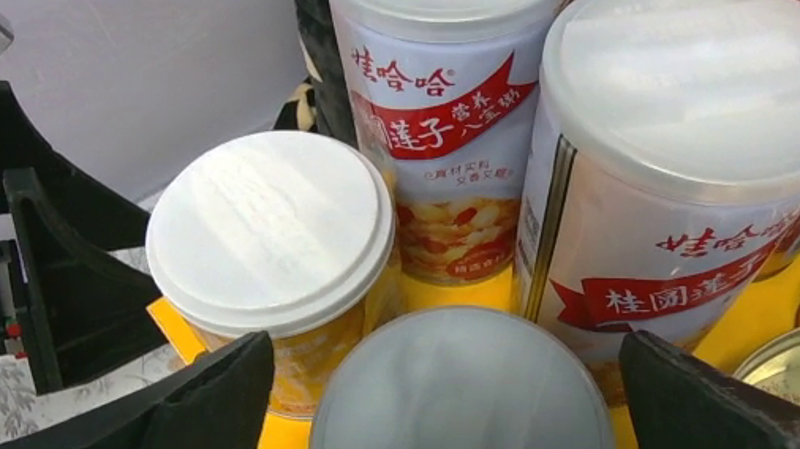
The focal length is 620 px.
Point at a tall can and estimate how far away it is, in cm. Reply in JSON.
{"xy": [704, 100], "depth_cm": 12.1}
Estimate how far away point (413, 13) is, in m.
0.142
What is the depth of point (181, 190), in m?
0.170
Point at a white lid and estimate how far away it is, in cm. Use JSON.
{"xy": [272, 233], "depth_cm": 16.2}
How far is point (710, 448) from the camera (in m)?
0.100
